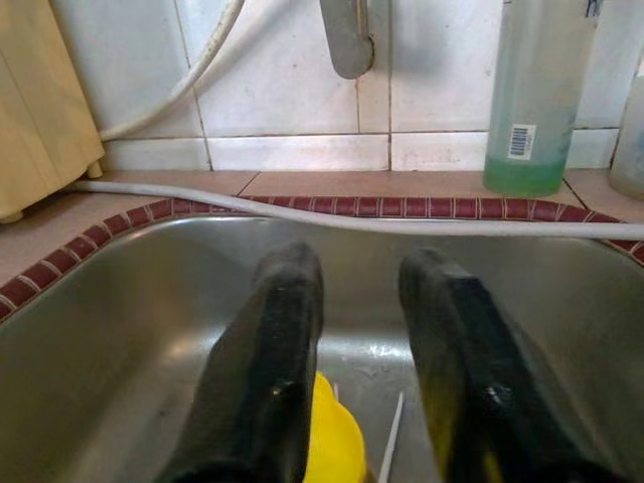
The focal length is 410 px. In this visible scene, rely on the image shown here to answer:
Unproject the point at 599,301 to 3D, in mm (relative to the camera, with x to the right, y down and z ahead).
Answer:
(197, 46, 279)

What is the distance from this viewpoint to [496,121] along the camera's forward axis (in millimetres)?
321

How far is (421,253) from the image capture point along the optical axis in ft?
0.308

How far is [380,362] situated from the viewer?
0.364 metres

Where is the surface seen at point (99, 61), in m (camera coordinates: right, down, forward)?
(-0.224, -0.176, 0.397)

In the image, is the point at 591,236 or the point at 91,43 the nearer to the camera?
the point at 591,236

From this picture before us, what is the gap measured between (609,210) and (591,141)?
3.44 inches

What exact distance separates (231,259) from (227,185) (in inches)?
2.97

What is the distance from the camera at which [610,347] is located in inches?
10.82

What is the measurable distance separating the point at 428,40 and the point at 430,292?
32.3cm

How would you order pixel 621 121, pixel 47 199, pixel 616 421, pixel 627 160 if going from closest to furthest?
pixel 616 421 → pixel 627 160 → pixel 621 121 → pixel 47 199

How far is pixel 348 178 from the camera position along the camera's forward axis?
38.6cm

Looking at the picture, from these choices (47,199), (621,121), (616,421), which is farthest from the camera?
(47,199)

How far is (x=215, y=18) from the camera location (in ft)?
1.177

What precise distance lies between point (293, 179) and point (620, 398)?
0.311m

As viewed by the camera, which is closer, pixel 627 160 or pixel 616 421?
pixel 616 421

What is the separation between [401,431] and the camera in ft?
1.042

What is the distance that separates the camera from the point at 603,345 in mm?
280

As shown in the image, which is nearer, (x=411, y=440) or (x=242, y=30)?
(x=411, y=440)

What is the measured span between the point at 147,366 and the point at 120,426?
0.052m

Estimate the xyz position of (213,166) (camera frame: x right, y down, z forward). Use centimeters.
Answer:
(-11.6, -7.5, 42.8)

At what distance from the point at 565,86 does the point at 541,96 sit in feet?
0.050

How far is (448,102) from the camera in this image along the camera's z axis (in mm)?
358
